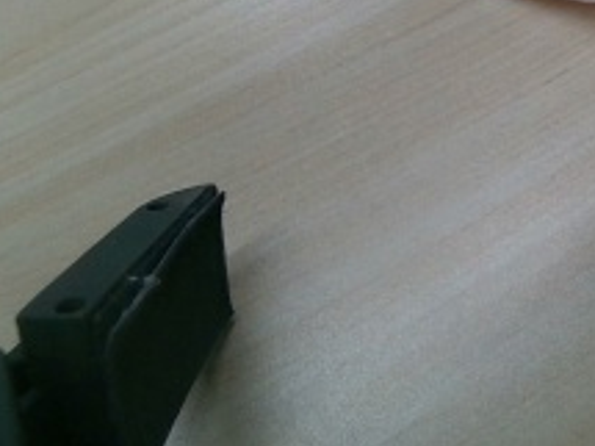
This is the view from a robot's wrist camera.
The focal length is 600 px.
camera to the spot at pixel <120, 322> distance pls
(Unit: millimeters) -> 68 millimeters
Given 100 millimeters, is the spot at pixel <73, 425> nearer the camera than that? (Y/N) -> Y
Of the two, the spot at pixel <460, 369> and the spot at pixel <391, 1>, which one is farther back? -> The spot at pixel <391, 1>
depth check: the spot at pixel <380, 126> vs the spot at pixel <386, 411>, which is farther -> The spot at pixel <380, 126>
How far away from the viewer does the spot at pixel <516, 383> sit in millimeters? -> 104 millimeters
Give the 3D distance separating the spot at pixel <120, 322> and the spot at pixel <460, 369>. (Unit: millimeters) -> 63 millimeters
